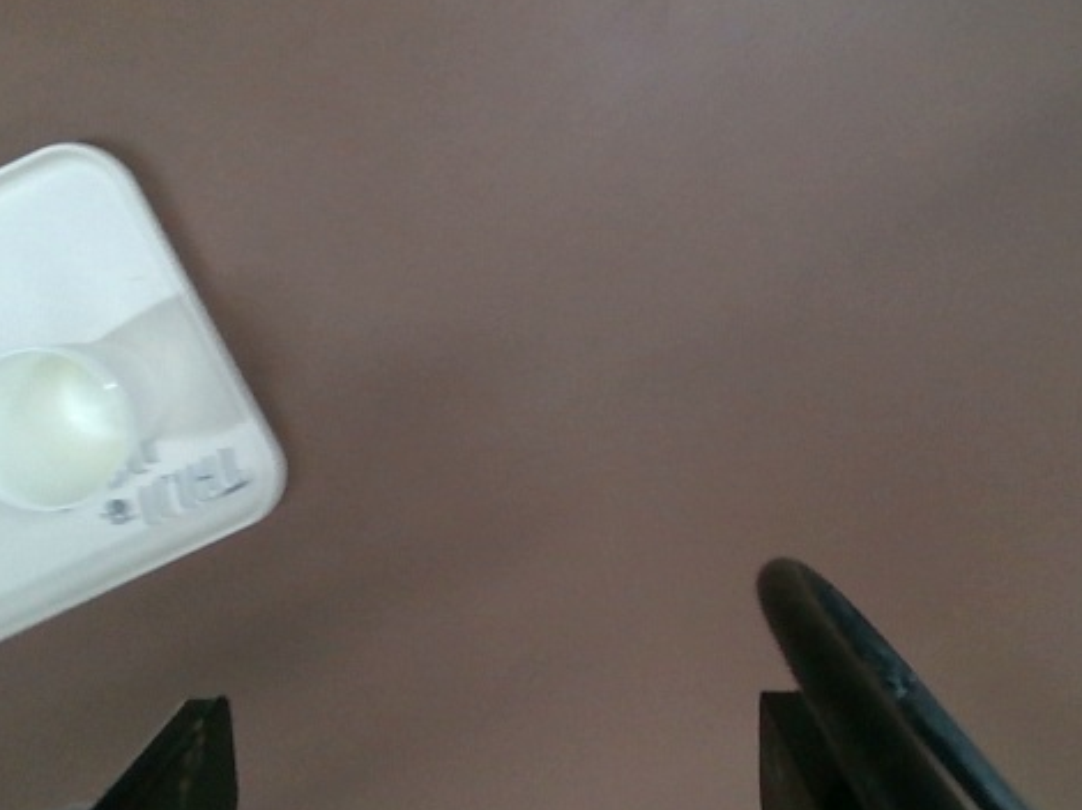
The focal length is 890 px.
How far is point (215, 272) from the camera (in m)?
0.473
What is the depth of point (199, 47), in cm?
45.1
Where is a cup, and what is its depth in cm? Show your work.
Location: (49, 422)
Edges: (54, 346), (54, 509)
Span in the image = 509 - 346 = 163 px
Physical span ~ 8.7 cm
Depth = focal length * physical span / span in the image = 890 * 8.7 / 163 = 47.5 cm
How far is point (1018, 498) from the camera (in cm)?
53.3
